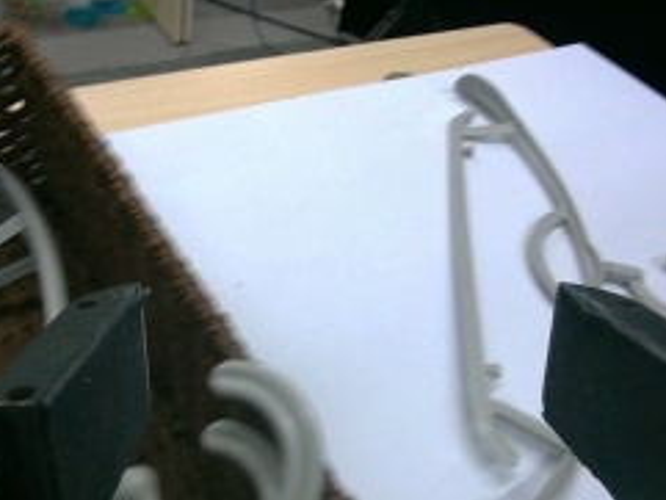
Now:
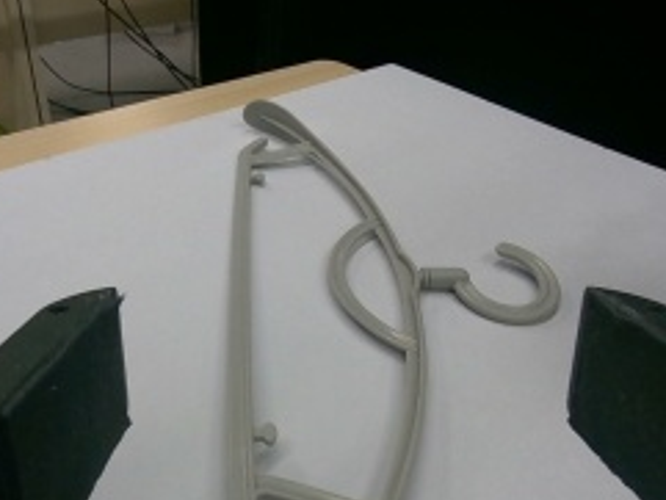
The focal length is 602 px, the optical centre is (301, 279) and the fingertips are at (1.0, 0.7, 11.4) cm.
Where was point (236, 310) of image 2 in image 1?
[459, 267]
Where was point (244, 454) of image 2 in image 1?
[476, 380]
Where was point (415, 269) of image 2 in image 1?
[600, 261]
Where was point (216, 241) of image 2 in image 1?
[438, 204]
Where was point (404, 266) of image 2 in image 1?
[590, 256]
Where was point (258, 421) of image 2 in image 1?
[486, 359]
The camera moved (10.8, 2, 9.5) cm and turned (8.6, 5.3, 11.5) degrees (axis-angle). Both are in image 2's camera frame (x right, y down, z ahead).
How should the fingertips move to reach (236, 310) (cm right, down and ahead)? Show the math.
Same point in image 1: (459, 267)
Lens distortion: small
Without the rotation = (459, 267) rotated by (-8.6, -5.3, -11.5) degrees = (405, 331)
Parallax in x = 405 - 236 = 169 px
Pixels from centre = 405 - 301 = 104 px
Depth = (focal length * move right - pixels from centre * move ahead) / parallax = (602 * 10.8 - 104 * 9.5) / 169 = (6501.6 - 988) / 169 = 5513.6 / 169 = 32.6 cm
Right of the camera = (x - centre x) * depth / focal length = (236 - 301) * 32.6 / 602 = -3.5 cm
Down from the camera = (y - centre y) * depth / focal length = (310 - 279) * 32.6 / 602 = 1.7 cm
From the fingertips = (right, down, depth) - fingertips = (-3.5, 1.7, 32.6) - (1.0, 0.7, 11.4) = (-4.5, 1.0, 21.2) cm
Is that point where the fingertips would close? no
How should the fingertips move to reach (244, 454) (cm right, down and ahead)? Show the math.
Same point in image 1: (476, 380)
Lens distortion: small
Without the rotation = (476, 380) rotated by (-8.6, -5.3, -11.5) degrees = (448, 439)
Parallax in x = 448 - 244 = 204 px
Pixels from centre = 448 - 301 = 147 px
Depth = (focal length * move right - pixels from centre * move ahead) / parallax = (602 * 10.8 - 147 * 9.5) / 204 = (6501.6 - 1396.5) / 204 = 5105.1 / 204 = 25.0 cm
Right of the camera = (x - centre x) * depth / focal length = (244 - 301) * 25.0 / 602 = -2.4 cm
Down from the camera = (y - centre y) * depth / focal length = (454 - 279) * 25.0 / 602 = 7.3 cm
From the fingertips = (right, down, depth) - fingertips = (-2.4, 7.3, 25.0) - (1.0, 0.7, 11.4) = (-3.4, 6.6, 13.6) cm
Is that point where the fingertips would close? no
